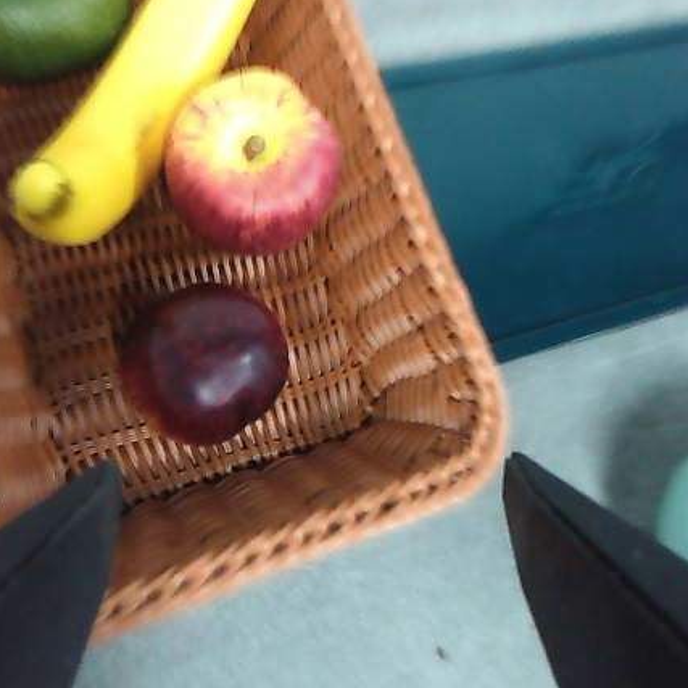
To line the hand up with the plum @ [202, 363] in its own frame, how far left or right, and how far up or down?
left 1.5 inches and down 1.4 inches

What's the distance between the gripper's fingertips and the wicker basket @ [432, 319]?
about 6.8 inches

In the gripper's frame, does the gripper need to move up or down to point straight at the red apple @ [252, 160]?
up

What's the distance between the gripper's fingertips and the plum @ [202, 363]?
about 5.1 inches

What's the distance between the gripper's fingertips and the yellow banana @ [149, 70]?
about 8.6 inches

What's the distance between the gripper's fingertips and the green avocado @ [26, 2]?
about 9.9 inches

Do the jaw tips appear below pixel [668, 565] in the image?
no

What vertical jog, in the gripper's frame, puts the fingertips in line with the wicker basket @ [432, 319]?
down 1.4 inches

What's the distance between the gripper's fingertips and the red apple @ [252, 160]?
about 6.8 inches

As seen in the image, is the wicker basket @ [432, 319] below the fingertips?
no

